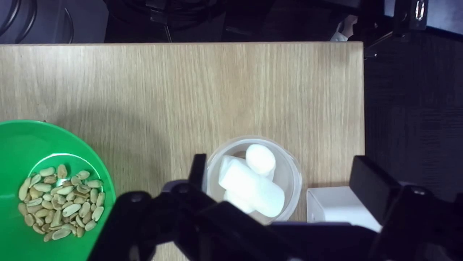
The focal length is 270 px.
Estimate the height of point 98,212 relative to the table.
0.6 inches

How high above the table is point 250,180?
2.8 inches

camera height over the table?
12.2 inches

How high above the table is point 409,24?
2.7 inches

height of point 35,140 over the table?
1.1 inches

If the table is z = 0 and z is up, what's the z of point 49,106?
0.0 inches

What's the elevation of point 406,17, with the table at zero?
2.5 inches

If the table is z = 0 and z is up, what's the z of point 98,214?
0.6 inches

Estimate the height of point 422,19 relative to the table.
2.8 inches

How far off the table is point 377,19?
0.6 inches

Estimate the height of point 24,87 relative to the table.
0.0 inches

